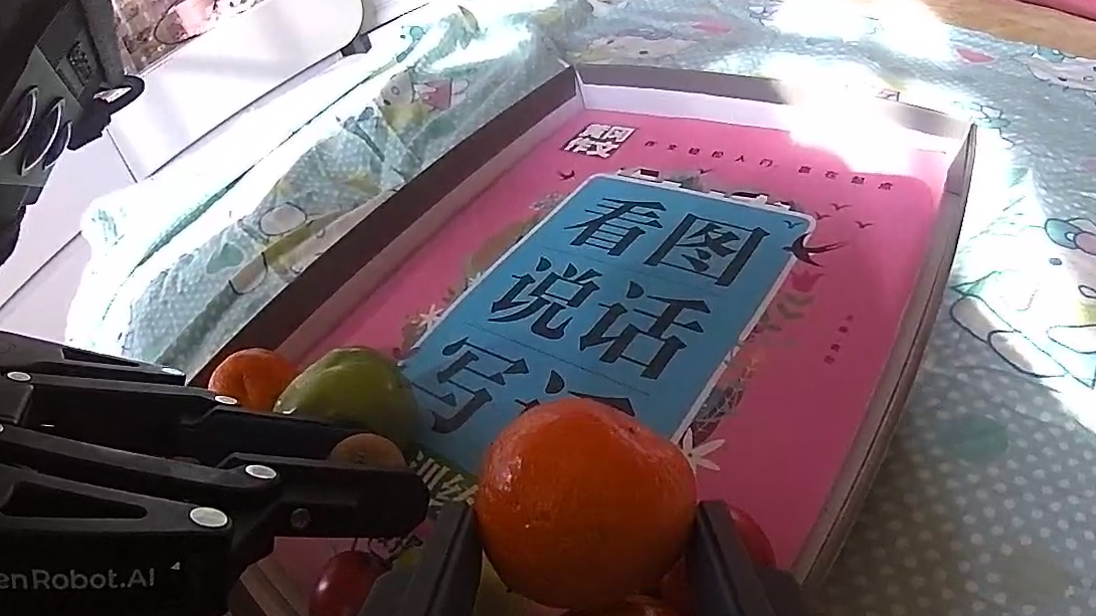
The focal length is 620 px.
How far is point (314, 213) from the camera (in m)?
0.34
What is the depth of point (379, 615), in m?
0.08
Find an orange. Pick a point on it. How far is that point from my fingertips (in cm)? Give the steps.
Where the fingertips would meet: pixel (591, 528), depth: about 12.9 cm
Orange: pixel (584, 500), depth: about 10.0 cm
Forward = object depth - fingertip depth = 10.0 - 12.9 = -2.9 cm
Right of the fingertips: about -0.1 cm
Down from the fingertips: about -1.3 cm
Straight-line distance = sqrt(forward^2 + right^2 + down^2) = sqrt((-2.9)^2 + (-0.1)^2 + (-1.3)^2) = 3.2 cm
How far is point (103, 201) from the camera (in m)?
0.45
